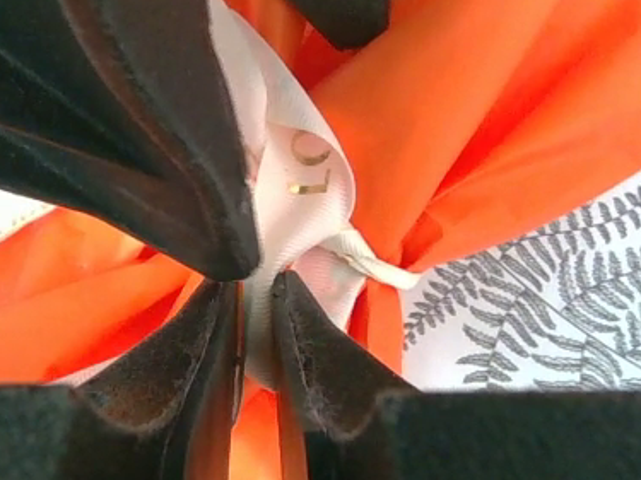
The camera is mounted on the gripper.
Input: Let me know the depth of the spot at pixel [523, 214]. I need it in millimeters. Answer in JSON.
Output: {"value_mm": 157}
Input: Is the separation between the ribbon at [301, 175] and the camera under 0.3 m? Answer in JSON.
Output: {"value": true}
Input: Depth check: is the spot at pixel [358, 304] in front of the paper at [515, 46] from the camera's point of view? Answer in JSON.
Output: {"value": false}
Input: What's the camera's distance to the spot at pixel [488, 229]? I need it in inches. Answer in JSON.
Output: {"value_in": 6.2}
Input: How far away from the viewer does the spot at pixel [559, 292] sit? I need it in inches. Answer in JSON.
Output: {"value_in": 8.5}
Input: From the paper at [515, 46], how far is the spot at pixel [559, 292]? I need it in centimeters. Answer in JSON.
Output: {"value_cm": 10.4}
